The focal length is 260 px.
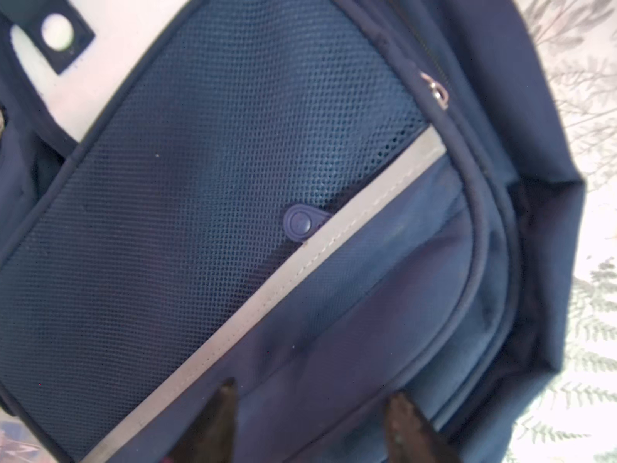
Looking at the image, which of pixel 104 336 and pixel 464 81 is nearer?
pixel 464 81

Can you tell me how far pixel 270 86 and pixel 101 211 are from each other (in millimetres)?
94

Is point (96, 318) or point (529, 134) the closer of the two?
point (529, 134)

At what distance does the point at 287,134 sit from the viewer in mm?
101

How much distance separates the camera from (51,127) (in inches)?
5.00

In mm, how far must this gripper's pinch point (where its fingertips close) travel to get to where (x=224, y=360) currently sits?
43

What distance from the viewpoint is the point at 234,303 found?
11.1 cm

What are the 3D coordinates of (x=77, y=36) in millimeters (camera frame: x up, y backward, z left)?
(83, -122, 105)

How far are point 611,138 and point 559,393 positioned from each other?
150 mm

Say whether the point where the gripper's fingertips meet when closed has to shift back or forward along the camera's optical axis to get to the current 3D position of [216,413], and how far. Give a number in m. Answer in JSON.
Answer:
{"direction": "back", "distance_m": 0.018}

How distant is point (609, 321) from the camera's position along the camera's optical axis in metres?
0.156

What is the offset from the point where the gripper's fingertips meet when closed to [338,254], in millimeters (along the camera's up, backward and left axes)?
(47, -2, -11)

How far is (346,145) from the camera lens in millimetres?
95

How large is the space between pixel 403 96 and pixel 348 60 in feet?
0.075

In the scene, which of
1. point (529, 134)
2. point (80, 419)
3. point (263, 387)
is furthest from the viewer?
point (80, 419)

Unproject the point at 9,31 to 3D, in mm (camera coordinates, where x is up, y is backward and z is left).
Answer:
(88, -127, 140)

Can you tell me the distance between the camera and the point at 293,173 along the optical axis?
10.1 cm

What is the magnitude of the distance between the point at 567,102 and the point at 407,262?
15.4 cm

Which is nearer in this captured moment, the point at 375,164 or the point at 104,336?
the point at 375,164

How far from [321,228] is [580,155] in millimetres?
172

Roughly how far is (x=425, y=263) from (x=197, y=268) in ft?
0.307

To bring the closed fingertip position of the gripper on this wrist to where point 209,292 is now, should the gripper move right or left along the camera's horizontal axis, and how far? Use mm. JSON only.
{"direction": "left", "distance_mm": 44}

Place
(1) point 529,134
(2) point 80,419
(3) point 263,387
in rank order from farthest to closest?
(2) point 80,419 → (3) point 263,387 → (1) point 529,134

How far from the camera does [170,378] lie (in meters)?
0.121

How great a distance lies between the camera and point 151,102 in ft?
0.371

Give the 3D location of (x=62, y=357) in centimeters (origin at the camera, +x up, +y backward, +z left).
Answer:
(-6.2, -13.4, 12.9)

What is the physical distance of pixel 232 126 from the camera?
10.8 cm
